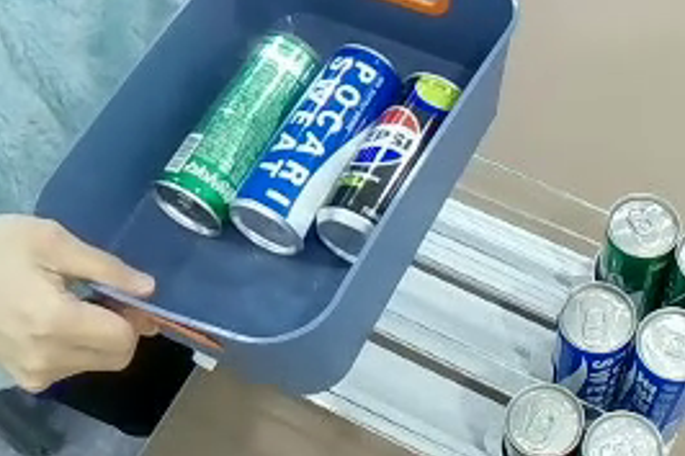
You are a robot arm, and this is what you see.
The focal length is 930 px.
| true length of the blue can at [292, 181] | 149 mm |
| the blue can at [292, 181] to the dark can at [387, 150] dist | 62 mm |
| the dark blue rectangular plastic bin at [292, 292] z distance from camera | 585 mm |
